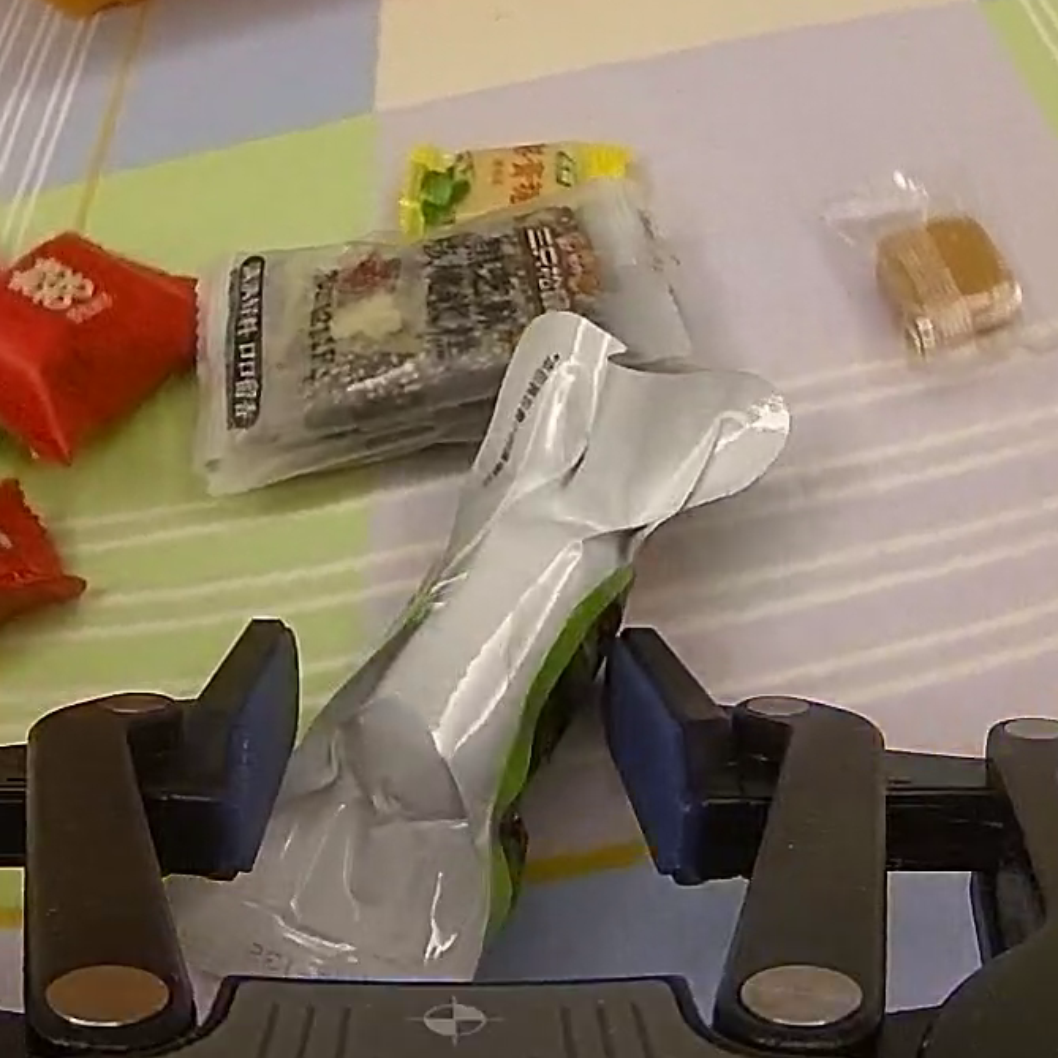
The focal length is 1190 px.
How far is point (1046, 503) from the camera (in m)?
0.17
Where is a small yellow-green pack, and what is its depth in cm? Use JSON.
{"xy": [511, 182], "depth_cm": 22.8}
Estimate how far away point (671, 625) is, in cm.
17.7
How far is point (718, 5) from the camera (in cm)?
27.0
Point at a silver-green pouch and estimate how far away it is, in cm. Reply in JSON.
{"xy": [549, 525], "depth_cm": 14.1}
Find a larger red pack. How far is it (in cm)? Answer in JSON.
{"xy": [52, 328], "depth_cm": 20.4}
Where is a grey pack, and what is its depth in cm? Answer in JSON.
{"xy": [426, 320], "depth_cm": 19.8}
